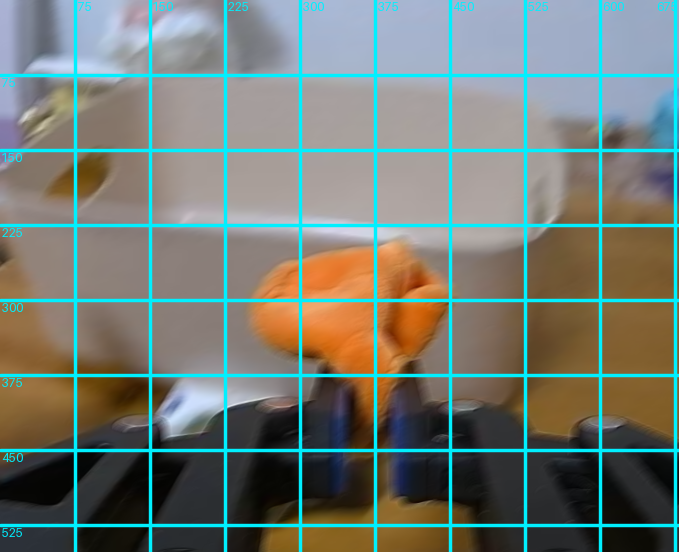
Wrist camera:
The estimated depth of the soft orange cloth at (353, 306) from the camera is 133 mm.
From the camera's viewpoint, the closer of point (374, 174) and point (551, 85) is point (374, 174).
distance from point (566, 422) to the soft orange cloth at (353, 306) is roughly 241 mm
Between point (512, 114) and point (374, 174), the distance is 110 mm.
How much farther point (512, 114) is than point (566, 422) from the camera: 80 mm.
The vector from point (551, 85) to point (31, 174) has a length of 564 mm.
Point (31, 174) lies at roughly 359 mm from the camera.
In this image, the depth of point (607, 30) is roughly 643 mm.
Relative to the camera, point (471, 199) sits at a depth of 452 mm.
